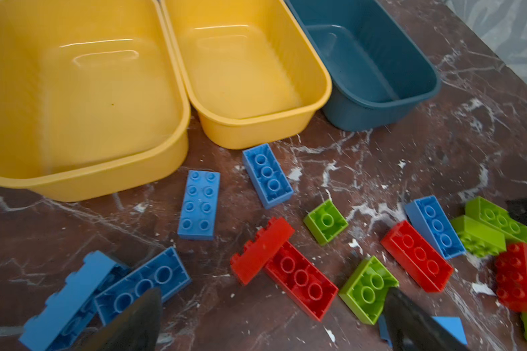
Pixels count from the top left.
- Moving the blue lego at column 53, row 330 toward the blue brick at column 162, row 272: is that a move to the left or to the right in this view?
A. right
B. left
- A
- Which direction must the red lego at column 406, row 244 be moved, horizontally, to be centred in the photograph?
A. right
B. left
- B
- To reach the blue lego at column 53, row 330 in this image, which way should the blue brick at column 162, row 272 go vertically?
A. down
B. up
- A
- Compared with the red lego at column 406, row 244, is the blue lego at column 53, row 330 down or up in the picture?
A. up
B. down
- B
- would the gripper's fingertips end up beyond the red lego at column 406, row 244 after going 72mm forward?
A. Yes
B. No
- B
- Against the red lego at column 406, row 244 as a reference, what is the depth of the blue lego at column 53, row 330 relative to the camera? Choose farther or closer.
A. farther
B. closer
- B
